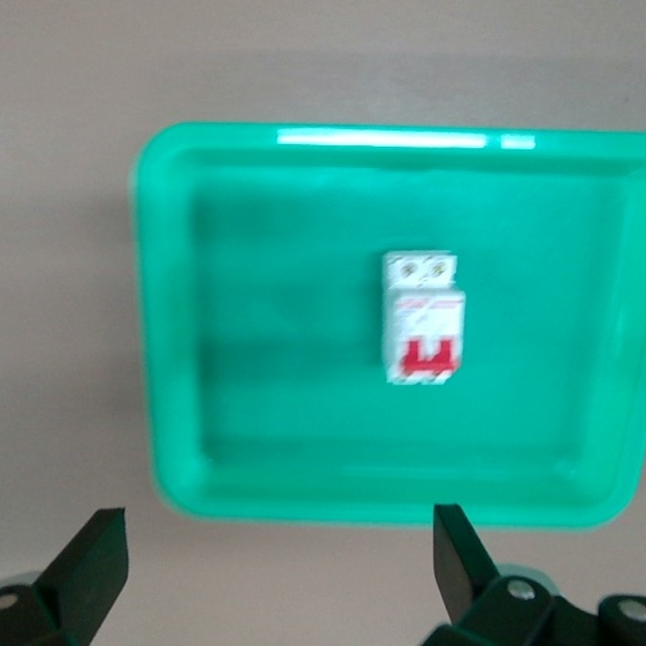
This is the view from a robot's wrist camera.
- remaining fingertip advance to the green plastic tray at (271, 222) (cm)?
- 18.7 cm
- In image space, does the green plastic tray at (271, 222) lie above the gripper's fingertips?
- yes
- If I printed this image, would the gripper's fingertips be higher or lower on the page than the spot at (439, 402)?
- lower
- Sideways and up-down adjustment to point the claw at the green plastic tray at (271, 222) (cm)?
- left: 1.5 cm and up: 10.5 cm
